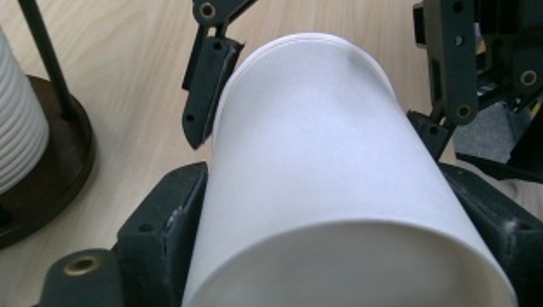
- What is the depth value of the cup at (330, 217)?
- 5.4 cm
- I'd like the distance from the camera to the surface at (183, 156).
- 21.7 cm
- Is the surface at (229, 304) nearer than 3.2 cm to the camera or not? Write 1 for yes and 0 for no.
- 0
